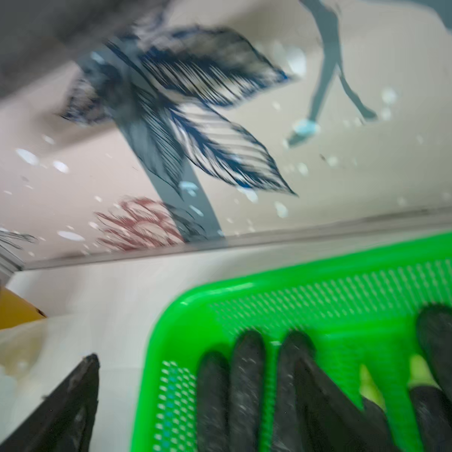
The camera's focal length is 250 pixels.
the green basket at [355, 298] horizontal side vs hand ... right
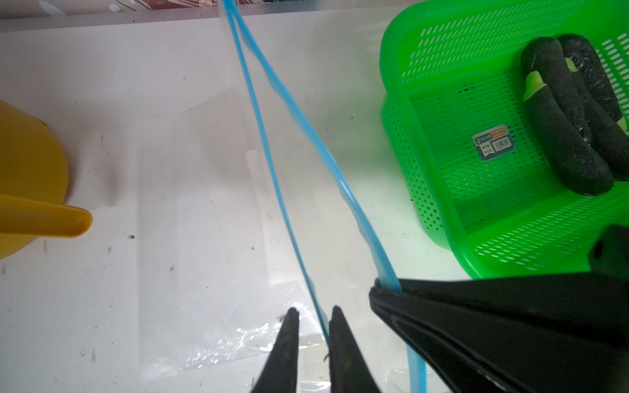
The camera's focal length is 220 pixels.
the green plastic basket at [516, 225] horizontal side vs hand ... right
